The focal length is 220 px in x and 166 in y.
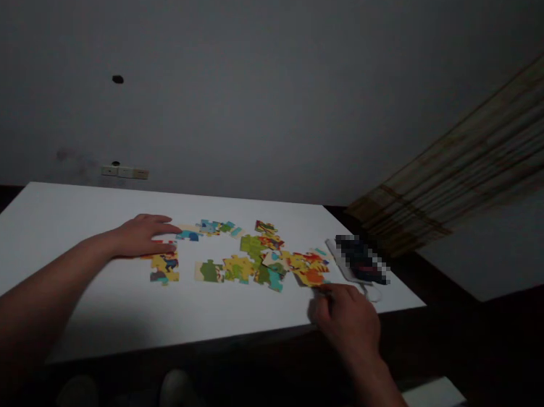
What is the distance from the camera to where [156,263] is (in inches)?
15.18

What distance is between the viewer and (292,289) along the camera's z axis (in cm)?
47.9

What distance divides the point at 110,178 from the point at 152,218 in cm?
98.7

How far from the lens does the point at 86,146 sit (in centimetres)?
94.7

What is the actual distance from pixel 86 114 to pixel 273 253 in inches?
46.16

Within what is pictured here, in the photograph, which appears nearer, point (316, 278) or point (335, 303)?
point (335, 303)

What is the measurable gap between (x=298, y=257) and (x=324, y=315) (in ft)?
0.57

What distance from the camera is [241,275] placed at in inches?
17.68

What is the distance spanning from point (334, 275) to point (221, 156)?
115.0 centimetres

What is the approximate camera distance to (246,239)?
0.55 meters

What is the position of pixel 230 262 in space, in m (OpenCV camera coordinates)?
(-0.088, 0.164, 0.464)

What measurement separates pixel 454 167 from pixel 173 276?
6.906 feet

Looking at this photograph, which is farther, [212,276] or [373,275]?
[373,275]

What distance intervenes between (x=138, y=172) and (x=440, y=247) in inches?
83.92

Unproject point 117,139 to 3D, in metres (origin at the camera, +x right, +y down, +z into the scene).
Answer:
(-0.792, -0.440, 0.999)

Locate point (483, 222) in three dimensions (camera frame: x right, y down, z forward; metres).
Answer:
(1.257, 0.149, 1.736)

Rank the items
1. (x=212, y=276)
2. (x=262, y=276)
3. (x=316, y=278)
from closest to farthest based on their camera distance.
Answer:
(x=212, y=276)
(x=262, y=276)
(x=316, y=278)

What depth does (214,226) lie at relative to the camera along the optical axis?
0.54 m

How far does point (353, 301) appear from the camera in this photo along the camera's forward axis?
43.7 centimetres

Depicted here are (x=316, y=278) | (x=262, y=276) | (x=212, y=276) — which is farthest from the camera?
(x=316, y=278)

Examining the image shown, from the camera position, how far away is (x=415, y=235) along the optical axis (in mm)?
2015

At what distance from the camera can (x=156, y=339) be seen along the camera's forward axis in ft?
0.94
